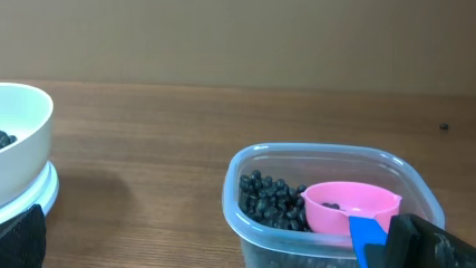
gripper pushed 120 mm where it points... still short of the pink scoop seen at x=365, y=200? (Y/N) Y
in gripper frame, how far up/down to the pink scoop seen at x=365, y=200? 144 mm down
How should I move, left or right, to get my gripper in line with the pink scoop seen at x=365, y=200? right
